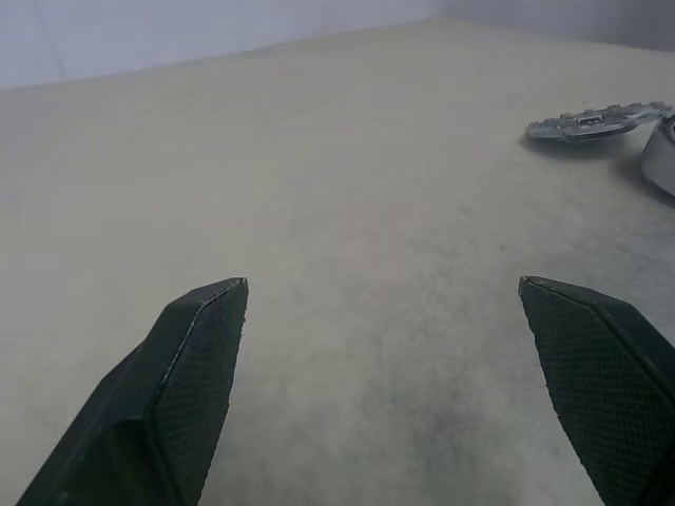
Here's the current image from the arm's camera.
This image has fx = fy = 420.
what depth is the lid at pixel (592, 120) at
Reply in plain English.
The estimated depth of the lid at pixel (592, 120) from the camera is 315 millimetres.
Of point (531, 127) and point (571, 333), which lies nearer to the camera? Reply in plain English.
In the depth comparison of point (531, 127) and point (571, 333), the closer one is point (571, 333).
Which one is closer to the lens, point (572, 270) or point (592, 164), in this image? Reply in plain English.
Checking point (572, 270) against point (592, 164), the one with less depth is point (572, 270).
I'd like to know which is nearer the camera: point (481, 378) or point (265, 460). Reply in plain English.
Of point (481, 378) and point (265, 460), the lower depth value goes to point (265, 460).
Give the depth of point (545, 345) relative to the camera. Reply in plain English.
Measured from the camera, point (545, 345) is 91 millimetres away.
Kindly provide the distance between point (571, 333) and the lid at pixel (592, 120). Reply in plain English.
The real-world distance between point (571, 333) and the lid at pixel (592, 120) is approximately 300 millimetres.
